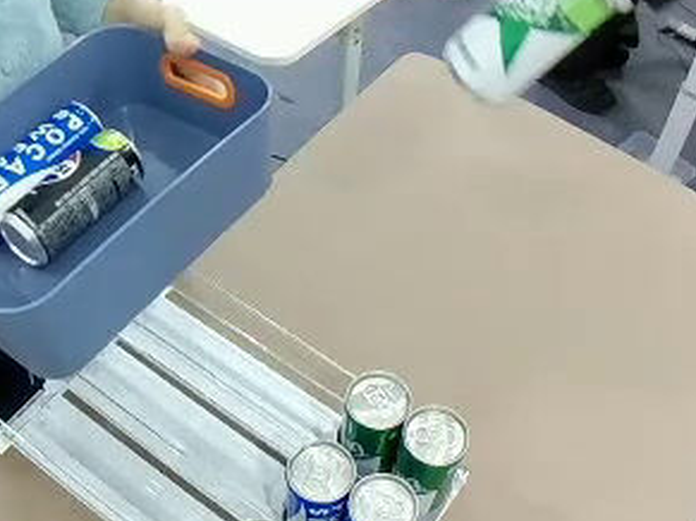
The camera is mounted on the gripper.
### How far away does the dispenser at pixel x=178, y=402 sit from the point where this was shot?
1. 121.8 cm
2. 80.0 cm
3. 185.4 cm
2.

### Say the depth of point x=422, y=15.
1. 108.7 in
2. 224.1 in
1.

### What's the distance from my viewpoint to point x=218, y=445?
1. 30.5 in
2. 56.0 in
1.

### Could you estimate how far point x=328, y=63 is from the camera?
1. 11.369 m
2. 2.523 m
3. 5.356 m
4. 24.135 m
2.

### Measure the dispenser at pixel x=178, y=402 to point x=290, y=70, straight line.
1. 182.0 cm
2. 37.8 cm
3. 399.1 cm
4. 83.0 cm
1.

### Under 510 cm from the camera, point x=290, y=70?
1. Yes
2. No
1.

